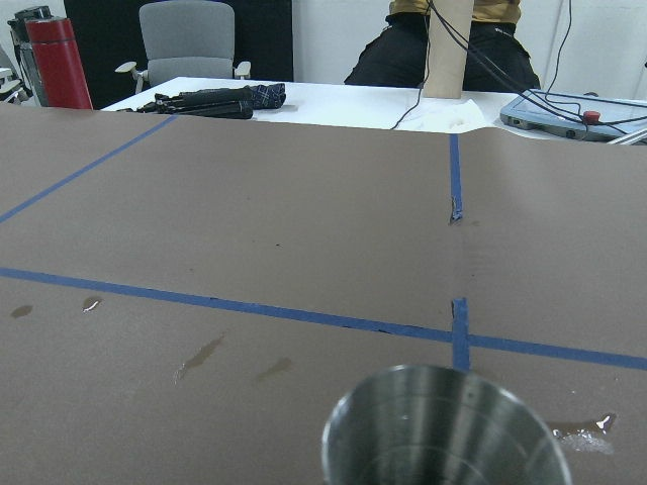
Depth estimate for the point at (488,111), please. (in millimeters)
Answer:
1069 mm
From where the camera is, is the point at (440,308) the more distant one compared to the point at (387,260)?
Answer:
no
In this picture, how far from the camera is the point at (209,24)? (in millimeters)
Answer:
2196 mm
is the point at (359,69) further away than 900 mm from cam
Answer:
yes
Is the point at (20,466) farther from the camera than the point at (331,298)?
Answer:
no
